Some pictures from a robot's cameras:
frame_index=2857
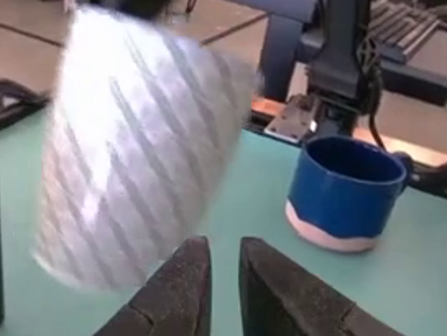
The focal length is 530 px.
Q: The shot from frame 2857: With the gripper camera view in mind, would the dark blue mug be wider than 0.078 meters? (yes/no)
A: Yes
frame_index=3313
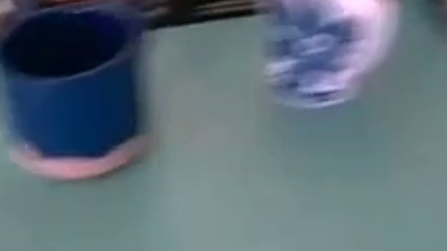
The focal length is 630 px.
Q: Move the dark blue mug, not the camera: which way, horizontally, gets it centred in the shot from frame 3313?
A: Right
